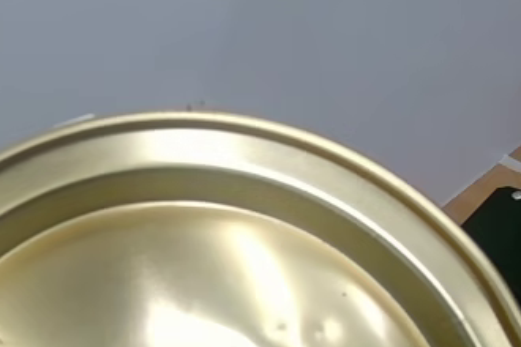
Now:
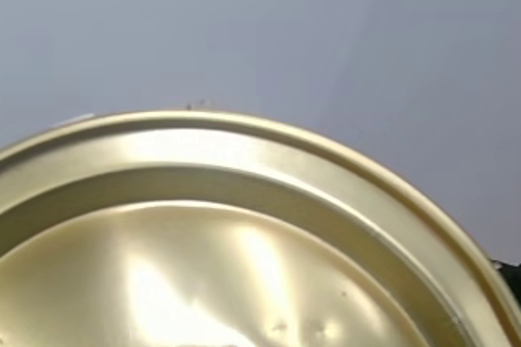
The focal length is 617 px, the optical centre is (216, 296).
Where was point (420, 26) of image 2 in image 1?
out of view
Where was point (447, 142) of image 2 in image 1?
out of view
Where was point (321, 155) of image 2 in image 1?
moved
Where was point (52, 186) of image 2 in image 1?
moved
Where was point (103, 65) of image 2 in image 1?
out of view
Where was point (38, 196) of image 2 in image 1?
moved
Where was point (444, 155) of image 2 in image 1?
out of view
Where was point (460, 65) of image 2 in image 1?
out of view
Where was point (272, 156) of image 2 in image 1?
moved
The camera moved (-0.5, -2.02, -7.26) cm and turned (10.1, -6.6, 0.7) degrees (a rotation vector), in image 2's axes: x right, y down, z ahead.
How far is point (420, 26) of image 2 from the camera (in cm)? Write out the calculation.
Same point in image 1: out of view, so can't triangulate
Estimated depth ≈ 45.0 cm
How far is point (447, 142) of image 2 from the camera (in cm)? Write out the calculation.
Same point in image 1: out of view, so can't triangulate
Estimated depth ≈ 50.5 cm
